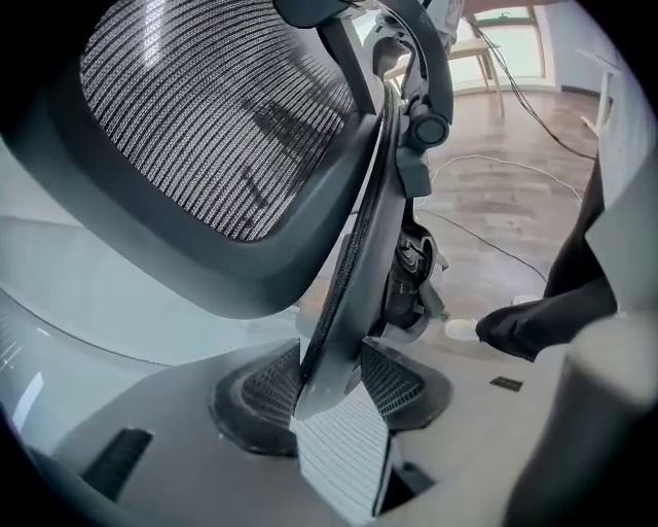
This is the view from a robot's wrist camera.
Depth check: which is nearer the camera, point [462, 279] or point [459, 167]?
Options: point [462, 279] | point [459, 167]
point [462, 279]
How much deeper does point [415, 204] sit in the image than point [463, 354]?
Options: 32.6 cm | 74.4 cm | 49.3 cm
49.3 cm
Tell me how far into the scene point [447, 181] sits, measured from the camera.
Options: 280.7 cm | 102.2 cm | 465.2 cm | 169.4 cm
102.2 cm
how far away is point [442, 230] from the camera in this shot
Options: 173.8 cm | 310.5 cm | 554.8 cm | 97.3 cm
97.3 cm
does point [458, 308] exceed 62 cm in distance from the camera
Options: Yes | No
Yes
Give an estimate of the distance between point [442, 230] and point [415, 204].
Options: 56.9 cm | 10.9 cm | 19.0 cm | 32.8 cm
32.8 cm
